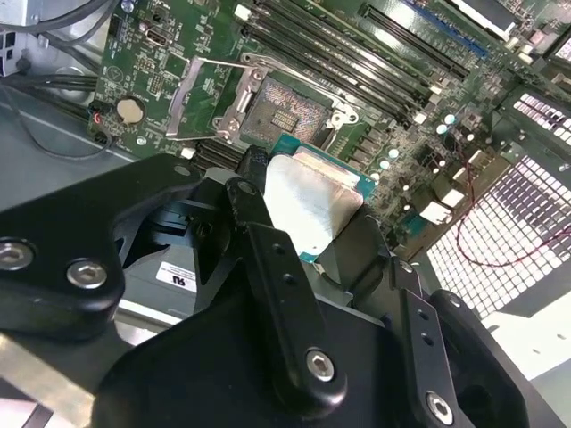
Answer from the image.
Q: Which has the lower depth value, pixel (506, 406) or pixel (287, 214)?
A: pixel (506, 406)
Q: Work out which of pixel (349, 119) and pixel (312, 212) is closer to the camera.
A: pixel (312, 212)
Q: What's the length of the vector from pixel (530, 210) to pixel (281, 80) (m)? Number only.
A: 0.197
Q: I'd like to know which is nearer the camera: pixel (530, 210) or pixel (278, 168).
A: pixel (278, 168)
